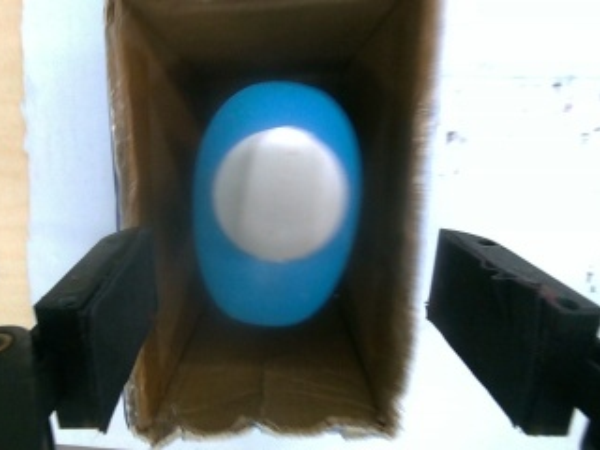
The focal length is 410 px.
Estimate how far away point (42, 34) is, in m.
0.295
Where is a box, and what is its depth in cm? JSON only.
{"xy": [308, 379], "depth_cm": 16.1}
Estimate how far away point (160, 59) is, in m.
0.165
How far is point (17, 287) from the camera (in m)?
0.337
